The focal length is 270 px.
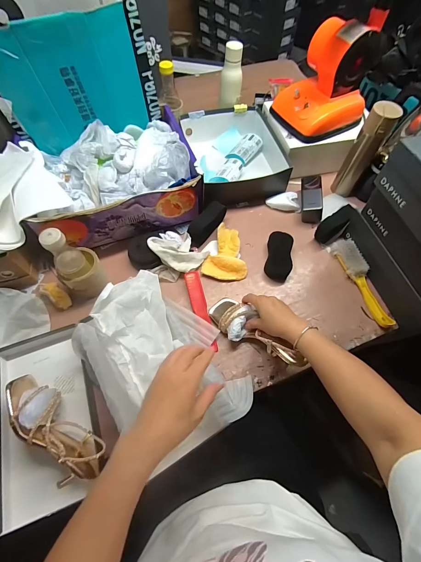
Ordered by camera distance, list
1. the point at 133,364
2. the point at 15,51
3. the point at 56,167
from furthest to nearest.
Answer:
the point at 56,167
the point at 15,51
the point at 133,364

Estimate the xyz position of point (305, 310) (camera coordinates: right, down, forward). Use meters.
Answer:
(0.222, 0.068, 0.628)

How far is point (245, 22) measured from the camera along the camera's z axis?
6.385ft

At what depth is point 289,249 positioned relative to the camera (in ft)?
2.21

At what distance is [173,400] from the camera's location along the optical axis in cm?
31.0

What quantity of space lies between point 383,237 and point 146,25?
0.93 m

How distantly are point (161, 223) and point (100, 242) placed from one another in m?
0.16

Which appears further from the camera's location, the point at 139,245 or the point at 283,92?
the point at 283,92

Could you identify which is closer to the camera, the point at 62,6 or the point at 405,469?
the point at 405,469

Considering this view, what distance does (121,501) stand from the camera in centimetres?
26.8

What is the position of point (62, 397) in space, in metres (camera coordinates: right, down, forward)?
(-0.291, 0.228, 0.528)

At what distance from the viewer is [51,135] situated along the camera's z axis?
2.347ft

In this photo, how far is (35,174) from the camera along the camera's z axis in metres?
0.61

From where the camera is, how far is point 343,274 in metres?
0.66

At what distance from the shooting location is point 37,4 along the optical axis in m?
0.51

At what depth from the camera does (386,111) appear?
58.6cm

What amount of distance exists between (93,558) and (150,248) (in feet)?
1.68

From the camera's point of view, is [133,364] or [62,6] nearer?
[133,364]

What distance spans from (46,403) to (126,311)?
8.50 inches

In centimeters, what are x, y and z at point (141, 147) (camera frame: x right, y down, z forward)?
(-17.7, -34.1, 68.6)

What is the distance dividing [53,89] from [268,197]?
0.59m

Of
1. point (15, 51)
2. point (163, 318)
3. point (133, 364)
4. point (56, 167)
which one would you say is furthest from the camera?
point (56, 167)

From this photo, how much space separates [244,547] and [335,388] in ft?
0.73
